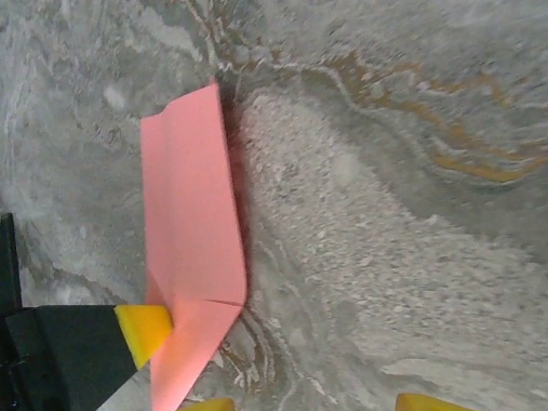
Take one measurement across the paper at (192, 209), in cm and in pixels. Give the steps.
Actual span ≈ 14.7 cm
Endpoints: (186, 94), (201, 372)
Span in the image = √((201 − 186)² + (372 − 94)²) = 278 px
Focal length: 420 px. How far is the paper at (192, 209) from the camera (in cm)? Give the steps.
Depth = focal length × actual span ÷ span in the image = 420 × 14.7 ÷ 278 = 22.2 cm
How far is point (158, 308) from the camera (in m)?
0.239
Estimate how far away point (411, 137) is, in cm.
13.6
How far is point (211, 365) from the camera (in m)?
0.226
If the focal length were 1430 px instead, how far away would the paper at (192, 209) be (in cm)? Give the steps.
Depth = focal length × actual span ÷ span in the image = 1430 × 14.7 ÷ 278 = 75.6 cm
